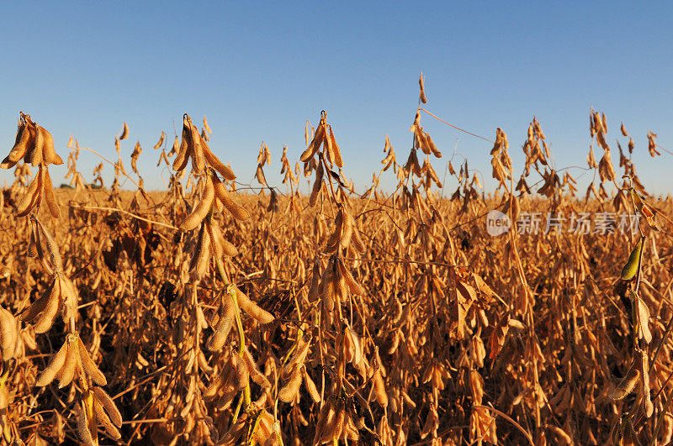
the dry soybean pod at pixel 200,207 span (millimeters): 47
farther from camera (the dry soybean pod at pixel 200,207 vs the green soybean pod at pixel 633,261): green soybean pod
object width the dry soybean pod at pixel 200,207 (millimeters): 12
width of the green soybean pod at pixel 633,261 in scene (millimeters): 9
